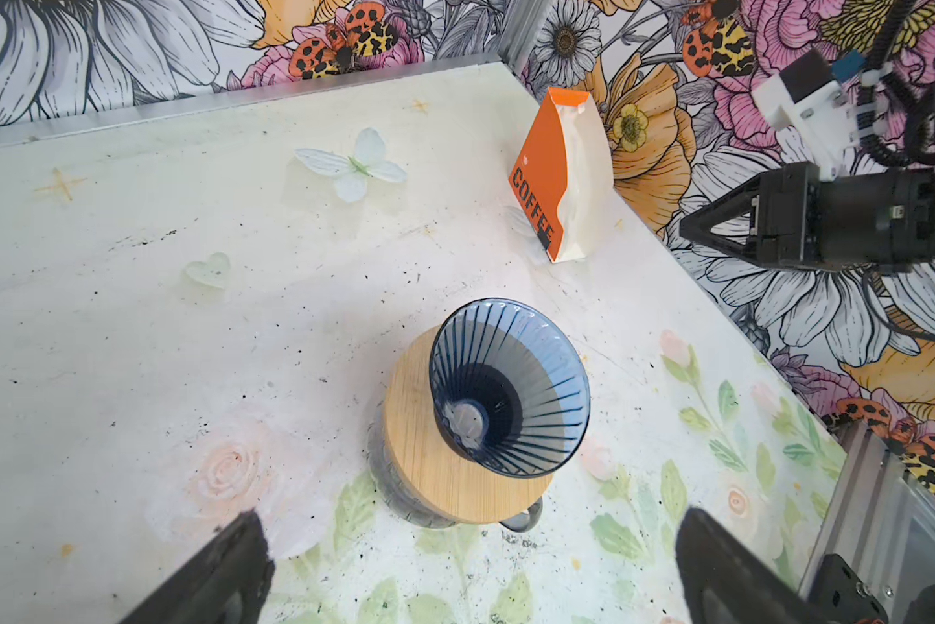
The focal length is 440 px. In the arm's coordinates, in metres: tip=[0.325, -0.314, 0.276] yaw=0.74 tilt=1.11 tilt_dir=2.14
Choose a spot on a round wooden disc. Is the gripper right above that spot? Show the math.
Round wooden disc: pixel (470, 493)
Spot straight below the gripper: (342, 598)
Offset right in the image ≈ 0.053 m
Offset up in the image ≈ 0.043 m
Image right, in the arm's axes = (cos(yaw), sin(yaw)) = (cos(0.74), sin(0.74)) = (0.738, 0.674)
Image up, in the arm's axes = (-sin(yaw), cos(yaw)) = (-0.674, 0.738)
Move = offset right × image right + offset up × image up = 0.053 × (0.738, 0.674) + 0.043 × (-0.674, 0.738) = (0.010, 0.067) m
Target = tip + move = (0.325, -0.314) + (0.010, 0.067) = (0.335, -0.247) m
Distance to move = √(0.010² + 0.067²) = 0.068 m
Lined up (within 0.02 m)? 0.068 ≥ 0.02, so no
